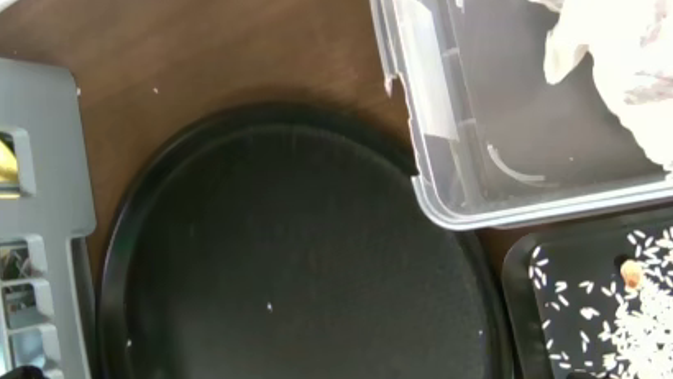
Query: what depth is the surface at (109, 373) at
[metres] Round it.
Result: 0.47
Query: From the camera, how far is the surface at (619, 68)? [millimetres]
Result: 270
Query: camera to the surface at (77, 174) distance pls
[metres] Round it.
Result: 0.49
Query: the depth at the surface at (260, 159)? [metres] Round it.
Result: 0.41
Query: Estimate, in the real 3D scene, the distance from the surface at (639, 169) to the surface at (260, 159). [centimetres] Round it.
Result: 25
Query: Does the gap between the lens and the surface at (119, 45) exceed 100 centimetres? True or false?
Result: false
